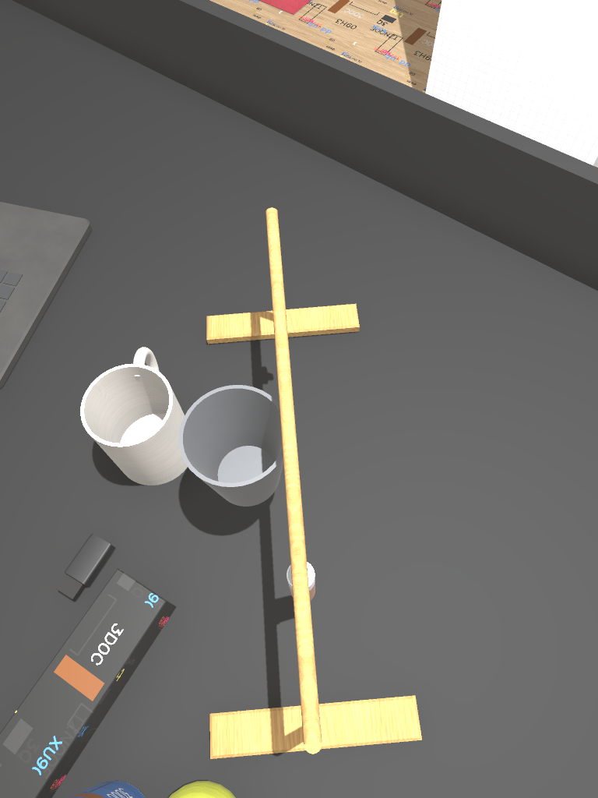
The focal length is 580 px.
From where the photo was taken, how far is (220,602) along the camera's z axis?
495mm

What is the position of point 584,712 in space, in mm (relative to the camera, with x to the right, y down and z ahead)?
(222, 244, 450)

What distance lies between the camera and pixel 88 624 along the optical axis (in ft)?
1.493

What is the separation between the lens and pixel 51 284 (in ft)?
2.099

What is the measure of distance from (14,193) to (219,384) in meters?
0.387

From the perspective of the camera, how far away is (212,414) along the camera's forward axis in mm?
456

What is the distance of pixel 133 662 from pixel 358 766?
191 millimetres

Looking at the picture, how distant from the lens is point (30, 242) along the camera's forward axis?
0.668 meters

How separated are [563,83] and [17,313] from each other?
4.385 feet

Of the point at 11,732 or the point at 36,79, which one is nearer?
the point at 11,732

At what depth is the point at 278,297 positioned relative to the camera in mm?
427

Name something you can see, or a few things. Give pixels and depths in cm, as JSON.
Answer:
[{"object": "mug", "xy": [134, 416], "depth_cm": 56.2}, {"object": "cup", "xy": [234, 443], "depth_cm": 50.2}]

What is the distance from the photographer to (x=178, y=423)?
1.624ft

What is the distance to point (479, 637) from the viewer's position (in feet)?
1.562

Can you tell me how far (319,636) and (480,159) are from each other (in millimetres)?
489

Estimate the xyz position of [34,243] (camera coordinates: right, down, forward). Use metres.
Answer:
(-0.305, -0.179, 0.667)

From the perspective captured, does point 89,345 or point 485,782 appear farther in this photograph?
point 89,345

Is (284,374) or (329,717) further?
(329,717)
